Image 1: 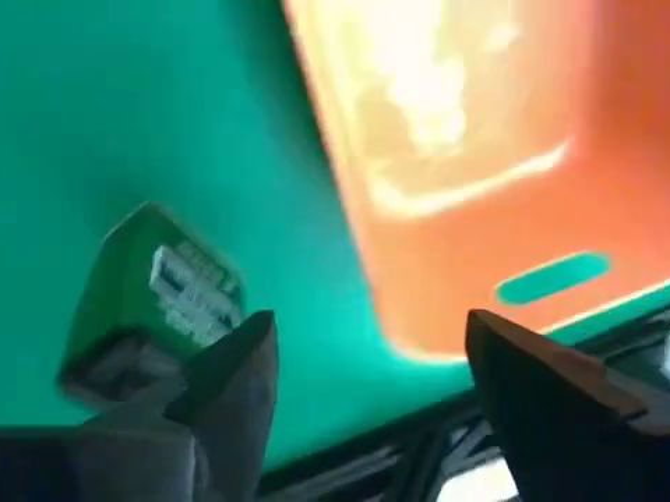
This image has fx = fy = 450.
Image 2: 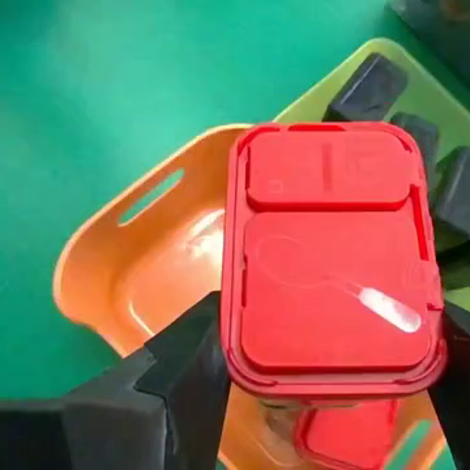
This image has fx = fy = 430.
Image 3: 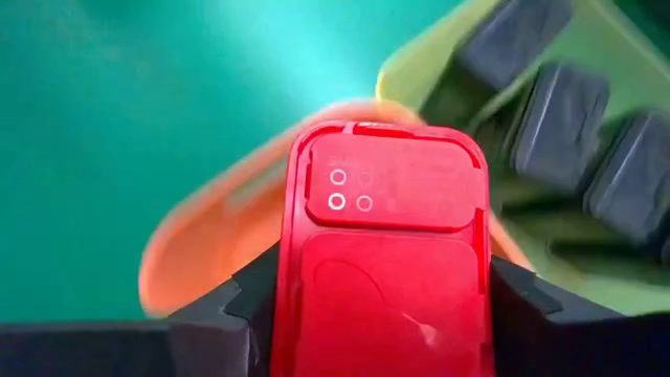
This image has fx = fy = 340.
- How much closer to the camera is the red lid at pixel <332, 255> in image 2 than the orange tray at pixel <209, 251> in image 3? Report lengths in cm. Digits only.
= 11.1
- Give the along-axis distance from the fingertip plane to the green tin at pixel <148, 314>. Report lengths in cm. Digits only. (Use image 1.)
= 2.5
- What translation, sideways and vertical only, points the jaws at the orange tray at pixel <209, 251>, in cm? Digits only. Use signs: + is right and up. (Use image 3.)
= -8.7, -4.9
